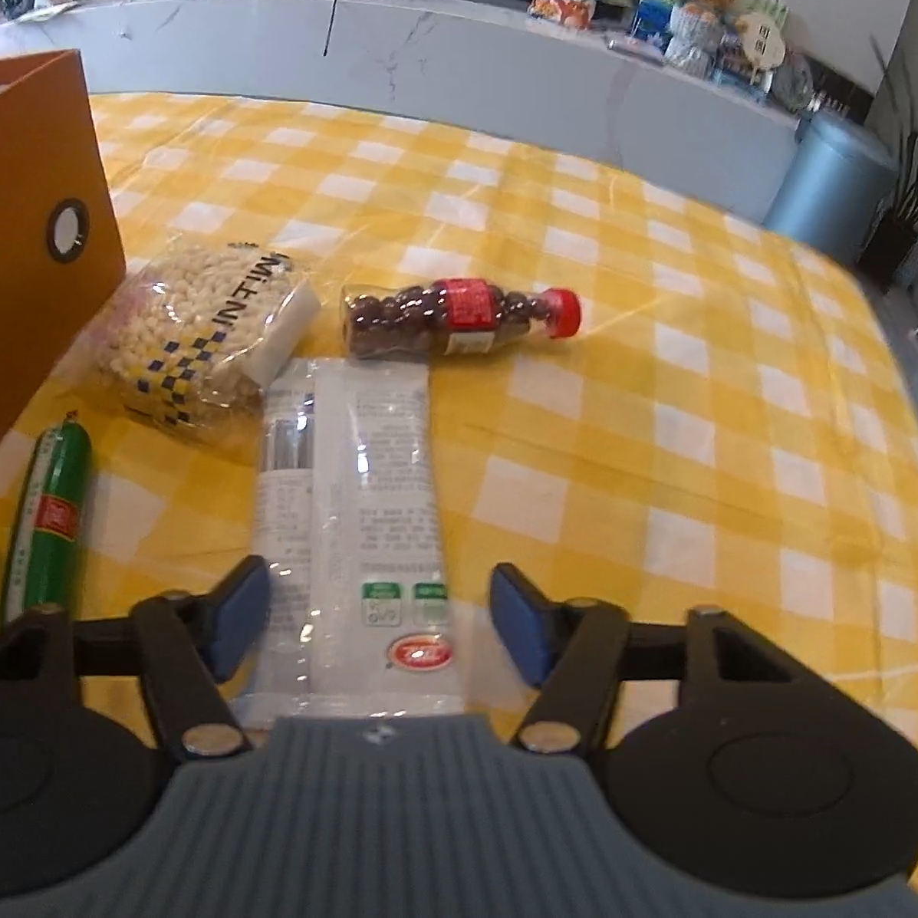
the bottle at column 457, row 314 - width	3.0cm
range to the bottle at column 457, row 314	21.1cm
